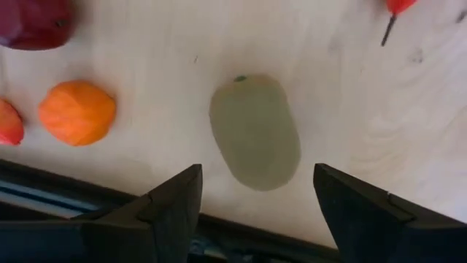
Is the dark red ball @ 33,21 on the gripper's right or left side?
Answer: left
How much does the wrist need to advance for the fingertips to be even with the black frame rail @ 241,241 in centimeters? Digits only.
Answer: 6.0
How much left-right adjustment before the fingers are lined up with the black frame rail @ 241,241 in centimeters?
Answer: left 0.5
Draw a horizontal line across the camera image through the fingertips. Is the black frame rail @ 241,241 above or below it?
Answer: below
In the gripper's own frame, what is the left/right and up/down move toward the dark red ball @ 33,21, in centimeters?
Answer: left 10.9, then up 6.6
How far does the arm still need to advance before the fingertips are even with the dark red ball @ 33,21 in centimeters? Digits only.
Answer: 3.0
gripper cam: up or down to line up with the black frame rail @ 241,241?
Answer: down
